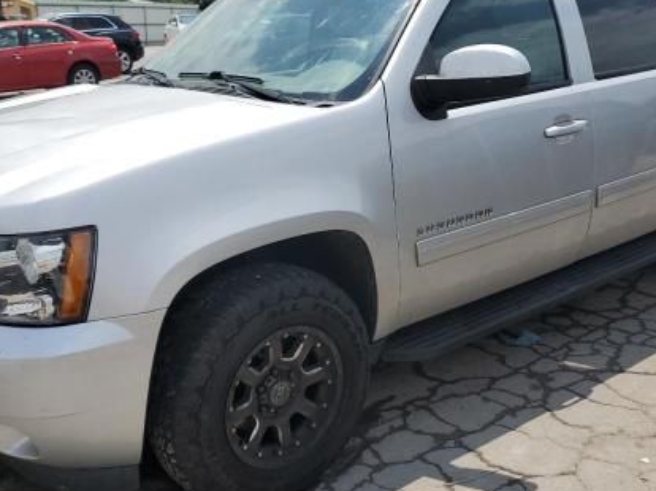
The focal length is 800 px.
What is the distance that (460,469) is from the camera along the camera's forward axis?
9.89 ft

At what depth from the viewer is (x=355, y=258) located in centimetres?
289

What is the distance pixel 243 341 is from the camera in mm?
2489

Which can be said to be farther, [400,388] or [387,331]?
[400,388]

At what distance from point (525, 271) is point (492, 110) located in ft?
2.63

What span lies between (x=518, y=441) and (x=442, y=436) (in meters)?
0.30

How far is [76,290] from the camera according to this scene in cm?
223

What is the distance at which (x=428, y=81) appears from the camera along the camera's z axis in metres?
2.90

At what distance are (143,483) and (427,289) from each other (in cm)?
129

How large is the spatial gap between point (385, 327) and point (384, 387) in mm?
741

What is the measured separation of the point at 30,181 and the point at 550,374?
2539mm

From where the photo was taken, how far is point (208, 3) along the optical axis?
177 inches

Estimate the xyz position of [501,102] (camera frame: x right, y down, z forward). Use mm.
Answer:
(701, -579, 3238)

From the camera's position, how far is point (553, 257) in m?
3.69

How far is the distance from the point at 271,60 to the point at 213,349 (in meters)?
1.32

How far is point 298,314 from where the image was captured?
262cm

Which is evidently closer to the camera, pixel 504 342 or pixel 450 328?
pixel 450 328

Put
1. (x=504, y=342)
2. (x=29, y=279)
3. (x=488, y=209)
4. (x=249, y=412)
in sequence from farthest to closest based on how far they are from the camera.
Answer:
(x=504, y=342) > (x=488, y=209) > (x=249, y=412) > (x=29, y=279)

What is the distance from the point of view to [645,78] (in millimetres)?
3895

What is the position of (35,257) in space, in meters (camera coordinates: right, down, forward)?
(-0.80, 0.03, 2.21)

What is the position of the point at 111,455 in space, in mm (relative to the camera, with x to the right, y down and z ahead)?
(-646, 627, 2411)

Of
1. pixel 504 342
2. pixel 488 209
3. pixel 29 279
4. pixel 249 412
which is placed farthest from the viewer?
pixel 504 342
